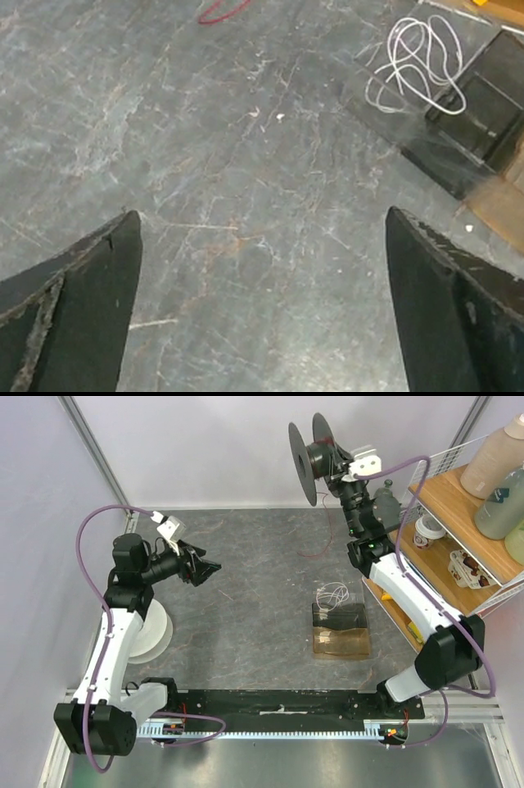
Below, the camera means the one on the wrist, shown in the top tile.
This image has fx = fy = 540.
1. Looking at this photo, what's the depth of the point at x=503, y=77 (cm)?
54.5
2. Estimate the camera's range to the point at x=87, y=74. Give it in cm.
49.3
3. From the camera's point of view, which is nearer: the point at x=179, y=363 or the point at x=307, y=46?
point at x=179, y=363
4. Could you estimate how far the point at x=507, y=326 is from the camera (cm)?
7.7
